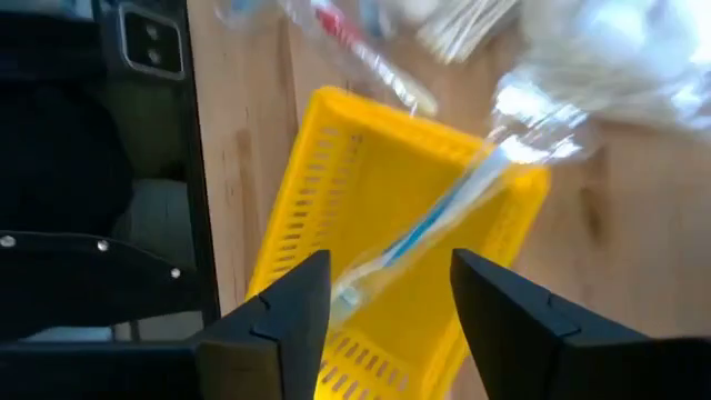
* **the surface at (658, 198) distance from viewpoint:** 163 millimetres.
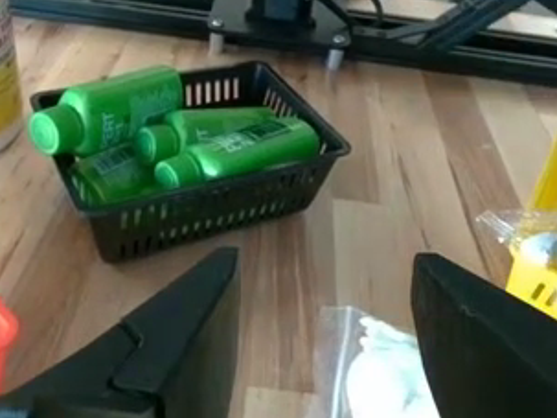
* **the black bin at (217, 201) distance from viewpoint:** 320 millimetres.
